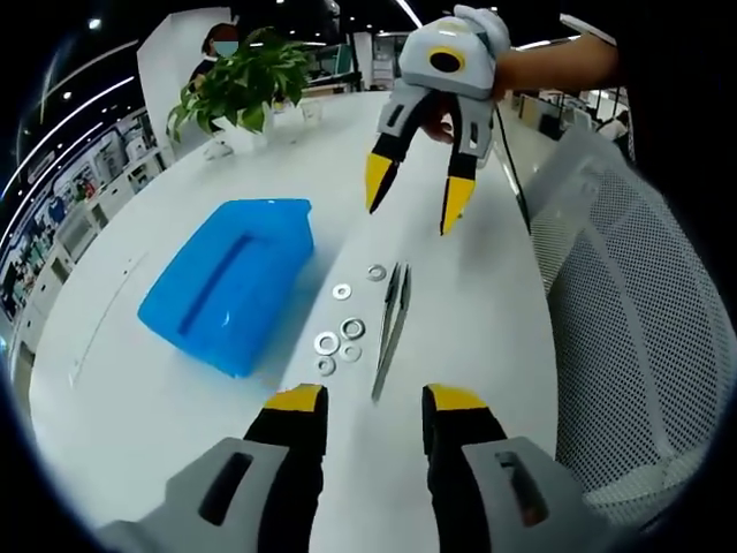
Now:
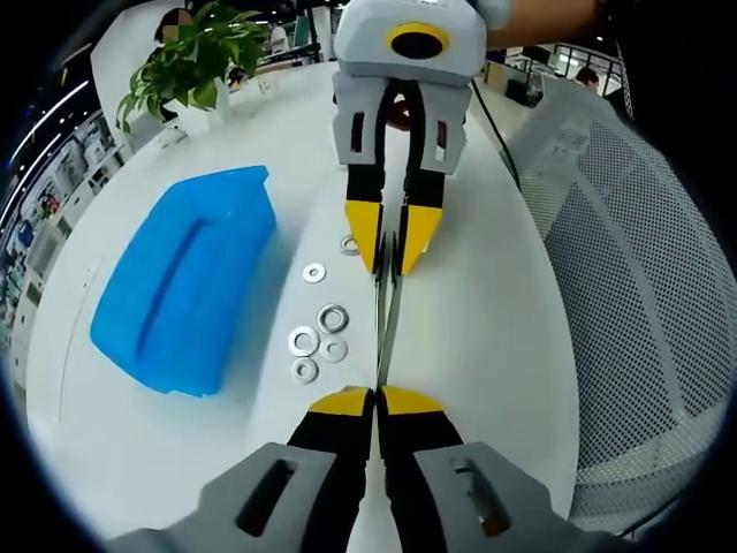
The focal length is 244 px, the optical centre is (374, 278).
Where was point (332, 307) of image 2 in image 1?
[353, 319]
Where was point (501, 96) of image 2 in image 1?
[534, 130]
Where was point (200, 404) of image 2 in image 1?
[233, 383]
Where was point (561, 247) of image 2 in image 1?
[563, 286]
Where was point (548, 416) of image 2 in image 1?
[525, 431]
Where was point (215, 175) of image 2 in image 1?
[265, 201]
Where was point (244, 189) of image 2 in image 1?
[289, 217]
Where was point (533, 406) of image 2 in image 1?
[511, 419]
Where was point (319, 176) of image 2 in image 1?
[353, 210]
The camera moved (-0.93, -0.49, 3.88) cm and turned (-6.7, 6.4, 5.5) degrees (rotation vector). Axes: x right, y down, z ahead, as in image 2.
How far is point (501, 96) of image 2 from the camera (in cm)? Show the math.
Match in image 1: (534, 130)
Lens distortion: too large to triangulate
Estimated depth: about 313.8 cm
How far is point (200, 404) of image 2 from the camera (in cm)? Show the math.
Match in image 1: (233, 383)
Lens distortion: too large to triangulate
Estimated depth: about 11.2 cm
